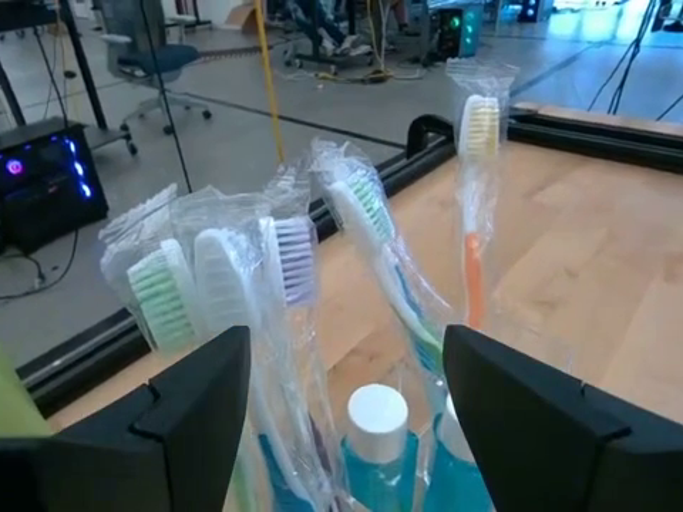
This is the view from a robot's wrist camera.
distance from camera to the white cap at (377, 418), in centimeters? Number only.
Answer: 16.6
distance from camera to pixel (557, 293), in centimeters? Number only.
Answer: 37.6
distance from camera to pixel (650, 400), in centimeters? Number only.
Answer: 29.1
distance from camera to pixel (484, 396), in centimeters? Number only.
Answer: 8.9
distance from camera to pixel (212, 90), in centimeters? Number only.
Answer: 408.1
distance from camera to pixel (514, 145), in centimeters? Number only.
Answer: 63.4
